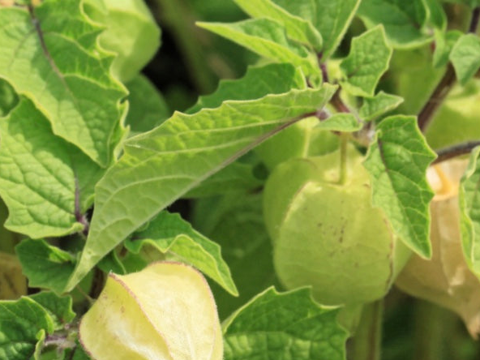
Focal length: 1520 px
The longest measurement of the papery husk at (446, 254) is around 3.7 cm.
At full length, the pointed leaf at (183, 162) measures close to 6.1 cm.
